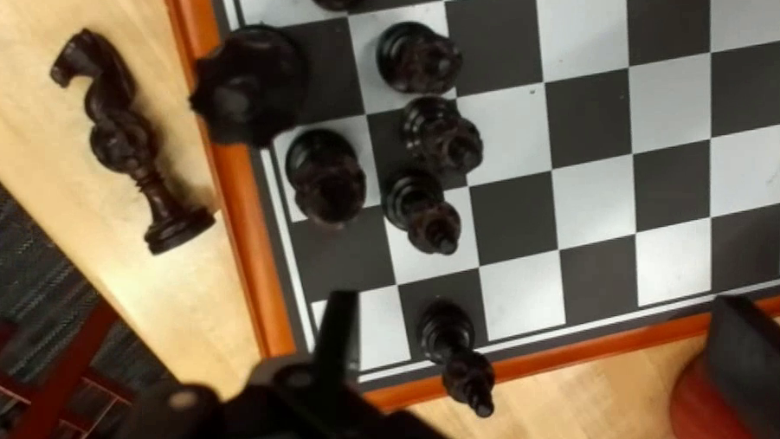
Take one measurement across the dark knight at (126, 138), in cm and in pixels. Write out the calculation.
Physical size ≈ 8.8 cm
Opposite edges: (69, 40), (187, 241)
Apparent size = sqrt((187 - 69)^2 + (241 - 40)^2) = 233 px
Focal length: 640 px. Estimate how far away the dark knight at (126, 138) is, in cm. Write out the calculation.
Distance from the camera = focal length * physical size / apparent size = 640 * 8.8 / 233 = 24.2 cm
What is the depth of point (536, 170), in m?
0.290
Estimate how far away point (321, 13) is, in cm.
25.3
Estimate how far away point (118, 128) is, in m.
0.248
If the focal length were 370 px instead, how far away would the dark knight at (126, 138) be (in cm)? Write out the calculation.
Distance from the camera = focal length * physical size / apparent size = 370 * 8.8 / 233 = 14.0 cm
